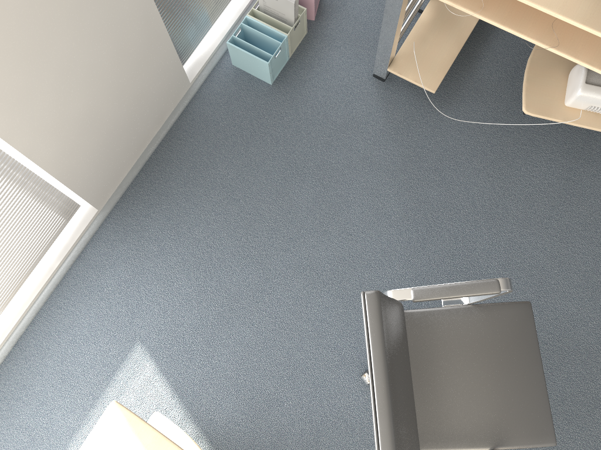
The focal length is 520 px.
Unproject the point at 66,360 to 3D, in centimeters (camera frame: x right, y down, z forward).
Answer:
(-107, 62, 238)

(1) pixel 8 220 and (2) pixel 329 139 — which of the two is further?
(2) pixel 329 139

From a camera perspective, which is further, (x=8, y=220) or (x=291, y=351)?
(x=291, y=351)

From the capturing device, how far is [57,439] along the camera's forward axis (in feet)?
7.51

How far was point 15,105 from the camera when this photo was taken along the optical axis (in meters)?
1.73

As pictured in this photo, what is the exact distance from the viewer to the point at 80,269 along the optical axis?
8.19 feet

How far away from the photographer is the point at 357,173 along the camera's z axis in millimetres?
2583

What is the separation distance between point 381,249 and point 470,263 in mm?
417

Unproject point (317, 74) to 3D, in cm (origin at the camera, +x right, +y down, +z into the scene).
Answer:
(9, -80, 274)

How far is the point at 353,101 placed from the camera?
2.69 metres

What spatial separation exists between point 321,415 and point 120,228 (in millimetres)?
1301

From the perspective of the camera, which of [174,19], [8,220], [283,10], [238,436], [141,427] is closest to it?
[141,427]

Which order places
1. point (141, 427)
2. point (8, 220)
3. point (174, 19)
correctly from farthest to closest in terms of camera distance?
point (174, 19) > point (8, 220) > point (141, 427)

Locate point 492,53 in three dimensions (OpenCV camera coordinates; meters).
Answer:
(1.01, -0.90, 2.74)

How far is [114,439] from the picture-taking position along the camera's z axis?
1591 millimetres

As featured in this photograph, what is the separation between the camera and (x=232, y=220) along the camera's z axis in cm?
254

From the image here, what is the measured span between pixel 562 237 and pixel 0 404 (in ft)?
8.84

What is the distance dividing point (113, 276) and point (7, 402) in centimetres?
71

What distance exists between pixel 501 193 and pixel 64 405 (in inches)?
88.8

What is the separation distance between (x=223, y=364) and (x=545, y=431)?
1.32m

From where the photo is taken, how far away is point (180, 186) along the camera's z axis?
8.51ft

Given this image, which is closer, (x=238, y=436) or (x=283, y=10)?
(x=238, y=436)

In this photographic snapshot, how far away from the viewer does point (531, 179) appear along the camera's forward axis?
254 centimetres
